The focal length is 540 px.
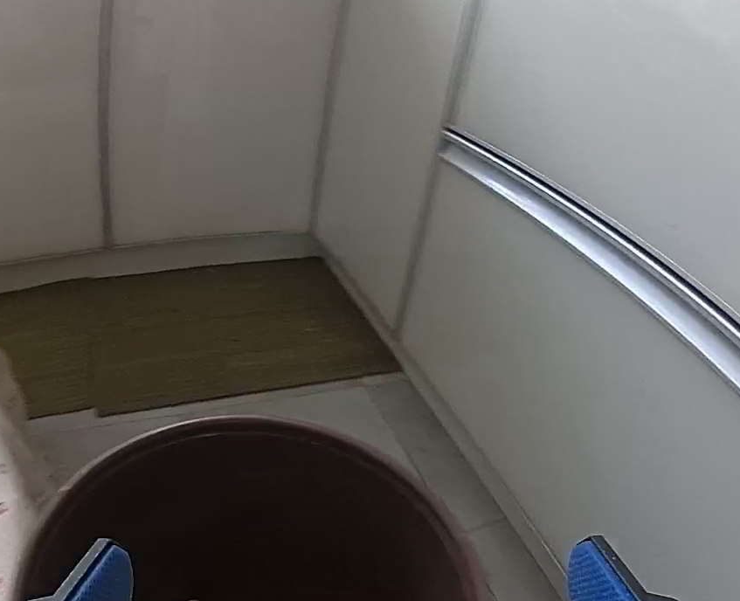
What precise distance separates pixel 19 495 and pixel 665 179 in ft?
1.717

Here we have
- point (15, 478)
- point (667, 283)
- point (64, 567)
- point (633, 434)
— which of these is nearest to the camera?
point (64, 567)

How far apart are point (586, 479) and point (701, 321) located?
0.194m

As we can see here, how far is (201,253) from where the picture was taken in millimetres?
1034

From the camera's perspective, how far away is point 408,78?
0.711m

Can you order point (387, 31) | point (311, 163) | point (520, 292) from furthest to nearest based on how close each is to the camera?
point (311, 163)
point (387, 31)
point (520, 292)

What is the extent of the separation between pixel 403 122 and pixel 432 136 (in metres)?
0.079

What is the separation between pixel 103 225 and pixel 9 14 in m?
0.441

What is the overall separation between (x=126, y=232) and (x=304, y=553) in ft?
2.496

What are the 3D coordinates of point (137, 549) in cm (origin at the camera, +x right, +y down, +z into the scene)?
(-16.2, 16.7, 31.8)

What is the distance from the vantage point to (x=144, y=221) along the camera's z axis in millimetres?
939

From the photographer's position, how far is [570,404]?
47.7 cm

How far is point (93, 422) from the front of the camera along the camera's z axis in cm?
67.1

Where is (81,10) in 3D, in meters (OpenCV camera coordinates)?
(-0.446, -0.490, 0.687)

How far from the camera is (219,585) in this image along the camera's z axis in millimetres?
395

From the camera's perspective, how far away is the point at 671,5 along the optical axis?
335 mm

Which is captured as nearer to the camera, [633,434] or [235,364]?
[633,434]

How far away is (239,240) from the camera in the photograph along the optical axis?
1057 mm

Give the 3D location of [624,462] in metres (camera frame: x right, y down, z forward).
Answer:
(0.222, 0.132, 0.414)

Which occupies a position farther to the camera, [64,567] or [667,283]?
[667,283]

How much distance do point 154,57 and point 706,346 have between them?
34.05 inches

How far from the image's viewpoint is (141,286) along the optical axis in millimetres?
976

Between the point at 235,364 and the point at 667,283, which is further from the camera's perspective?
the point at 235,364
